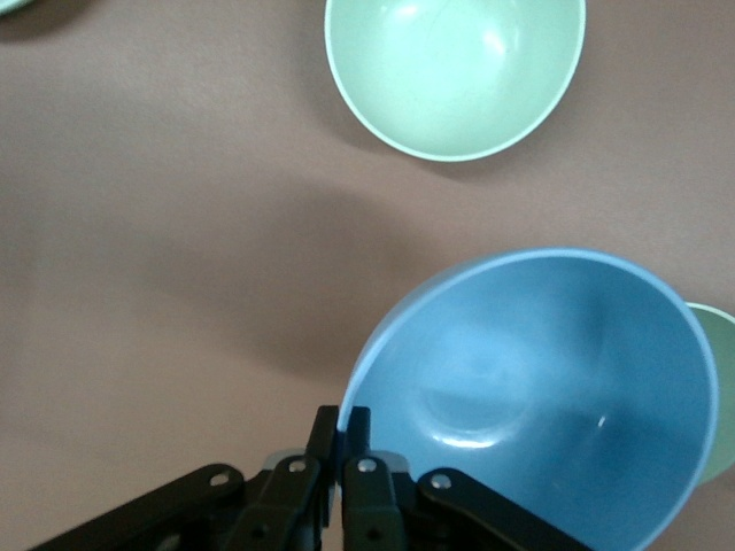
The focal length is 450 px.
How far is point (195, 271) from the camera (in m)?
0.318
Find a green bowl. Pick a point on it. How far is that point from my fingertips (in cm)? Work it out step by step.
Where the fingertips would meet: at (343, 448), depth ≈ 16.4 cm
Green bowl: at (450, 79), depth ≈ 28.0 cm
Ahead = object depth - fingertip depth = 28.0 - 16.4 = 11.6 cm
Right of the fingertips ≈ 6.1 cm
Down from the fingertips ≈ -18.9 cm
Total distance = √(ahead² + right² + down²) = √(11.6² + 6.1² + (-18.9)²) = 23.0 cm
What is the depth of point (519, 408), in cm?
19.6
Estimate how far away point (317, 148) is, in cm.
29.8
